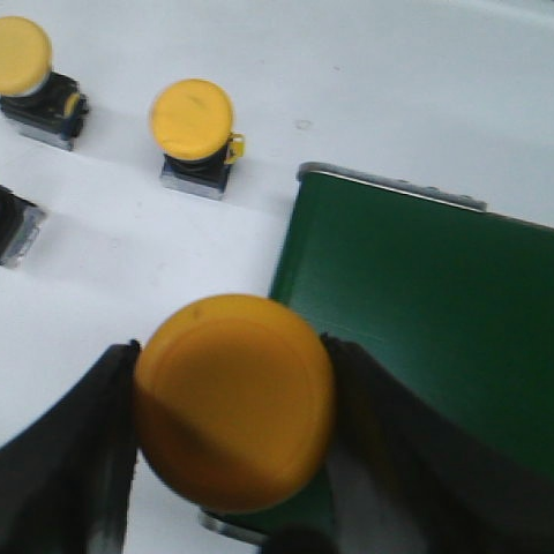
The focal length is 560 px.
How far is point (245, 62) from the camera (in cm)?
34.0
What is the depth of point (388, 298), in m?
0.240
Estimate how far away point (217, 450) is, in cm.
10.2
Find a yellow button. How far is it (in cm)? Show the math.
Position in the image: (236, 397)
Edges: (234, 294), (234, 511)
Apparent size = 511 - 294 = 217 px
Real size ≈ 3.9 cm
Distance from the camera = focal length · real size / apparent size = 560 · 3.9 / 217 = 10.1 cm
